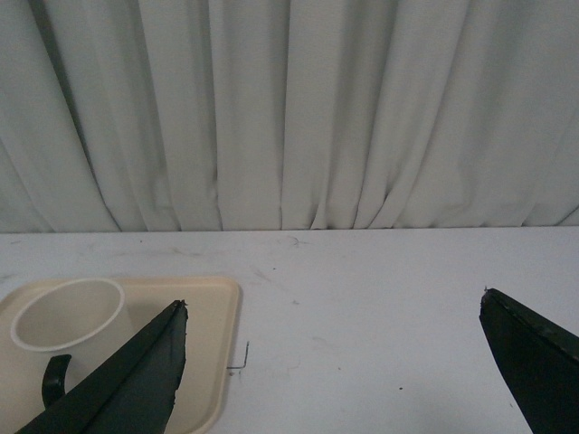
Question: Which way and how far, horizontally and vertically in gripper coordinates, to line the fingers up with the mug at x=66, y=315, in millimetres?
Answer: left 240 millimetres / down 199 millimetres

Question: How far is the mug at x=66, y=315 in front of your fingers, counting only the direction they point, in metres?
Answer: 0.194 metres

